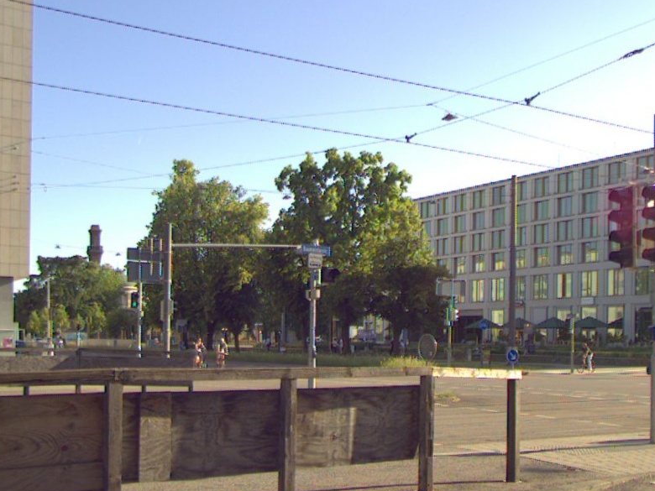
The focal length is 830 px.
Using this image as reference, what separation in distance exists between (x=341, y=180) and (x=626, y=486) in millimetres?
61446

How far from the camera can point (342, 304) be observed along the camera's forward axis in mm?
67402

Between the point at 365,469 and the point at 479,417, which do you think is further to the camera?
the point at 479,417

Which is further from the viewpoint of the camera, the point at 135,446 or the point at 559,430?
the point at 559,430

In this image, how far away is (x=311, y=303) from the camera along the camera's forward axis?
71.1 meters

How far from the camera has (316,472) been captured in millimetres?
7920

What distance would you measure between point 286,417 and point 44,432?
1858 mm

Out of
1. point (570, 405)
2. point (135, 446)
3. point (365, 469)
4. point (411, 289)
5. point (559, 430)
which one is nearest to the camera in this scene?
point (135, 446)

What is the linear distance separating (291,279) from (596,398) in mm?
51348

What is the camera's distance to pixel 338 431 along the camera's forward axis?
6780mm

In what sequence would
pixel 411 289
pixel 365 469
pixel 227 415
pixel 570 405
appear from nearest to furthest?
1. pixel 227 415
2. pixel 365 469
3. pixel 570 405
4. pixel 411 289

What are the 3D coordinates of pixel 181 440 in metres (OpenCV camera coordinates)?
(-1.07, 1.37, 5.91)

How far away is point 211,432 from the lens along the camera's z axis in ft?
19.9

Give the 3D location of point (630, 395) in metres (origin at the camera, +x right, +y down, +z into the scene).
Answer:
(7.43, 3.57, 20.55)

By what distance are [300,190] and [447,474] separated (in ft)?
192

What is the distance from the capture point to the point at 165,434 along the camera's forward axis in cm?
587

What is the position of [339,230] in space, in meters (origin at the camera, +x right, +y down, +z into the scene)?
(0.85, -1.08, 65.91)

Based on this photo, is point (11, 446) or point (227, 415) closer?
point (11, 446)

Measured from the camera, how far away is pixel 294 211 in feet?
220

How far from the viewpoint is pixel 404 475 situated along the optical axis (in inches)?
302

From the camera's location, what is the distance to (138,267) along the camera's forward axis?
34566 mm

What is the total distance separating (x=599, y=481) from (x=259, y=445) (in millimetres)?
3814

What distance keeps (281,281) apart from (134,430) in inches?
2586
